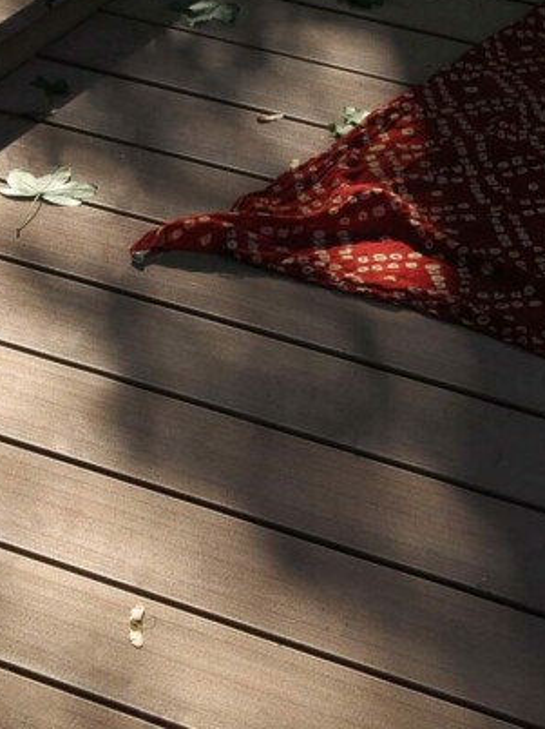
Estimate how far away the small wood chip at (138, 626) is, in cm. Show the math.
Endpoints: (138, 604), (135, 647)
Actual size ≈ 4.8 cm
Apparent size = √((138 − 135)² + (647 − 604)²) = 43 px
Focal length ≈ 1820 px
Distance = focal length × actual size / apparent size = 1820 × 4.8 / 43 = 203.2 cm
